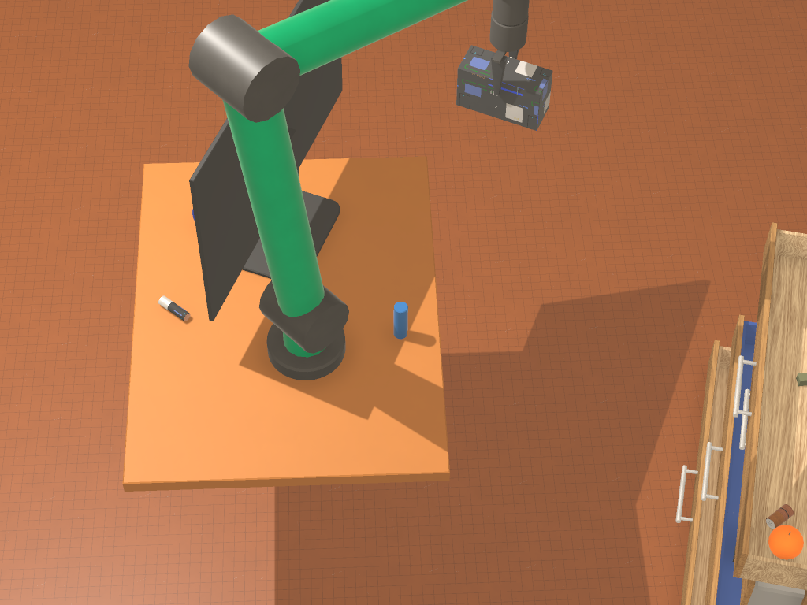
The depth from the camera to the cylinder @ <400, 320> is two hundred ninety-seven centimetres.
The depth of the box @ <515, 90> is two hundred ninety centimetres.
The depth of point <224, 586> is three hundred fifty-two centimetres.
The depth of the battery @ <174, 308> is three hundred three centimetres.
